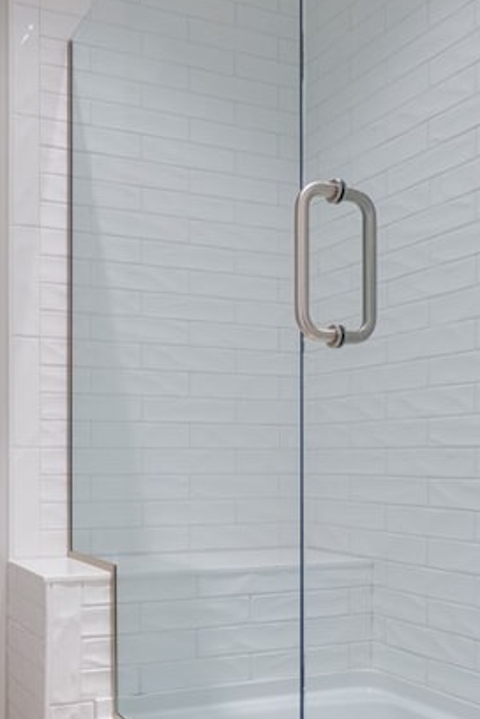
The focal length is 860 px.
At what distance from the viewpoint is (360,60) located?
6.25 feet

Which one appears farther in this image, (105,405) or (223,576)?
(105,405)

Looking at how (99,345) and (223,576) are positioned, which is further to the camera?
(99,345)

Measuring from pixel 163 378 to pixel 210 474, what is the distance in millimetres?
254

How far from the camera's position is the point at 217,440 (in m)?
1.82

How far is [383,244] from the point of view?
174 cm

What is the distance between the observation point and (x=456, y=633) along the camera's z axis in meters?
1.85

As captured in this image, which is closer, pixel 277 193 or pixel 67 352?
pixel 277 193

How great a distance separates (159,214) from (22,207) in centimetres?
38

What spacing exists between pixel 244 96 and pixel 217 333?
0.49 metres

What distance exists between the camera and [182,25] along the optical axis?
6.49ft

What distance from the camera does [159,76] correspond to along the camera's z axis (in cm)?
204

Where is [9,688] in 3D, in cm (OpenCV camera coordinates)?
(-57, 81, 202)

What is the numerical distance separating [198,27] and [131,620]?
130cm

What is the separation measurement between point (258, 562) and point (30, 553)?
2.17 feet

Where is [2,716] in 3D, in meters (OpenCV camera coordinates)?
(-0.59, 0.88, 2.02)

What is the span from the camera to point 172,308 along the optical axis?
6.45ft

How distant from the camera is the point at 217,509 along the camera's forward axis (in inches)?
72.6

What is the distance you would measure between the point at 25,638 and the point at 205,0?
1.47 meters

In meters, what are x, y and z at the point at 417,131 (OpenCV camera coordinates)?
(0.36, -0.47, 1.92)

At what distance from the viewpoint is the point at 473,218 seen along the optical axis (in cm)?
185
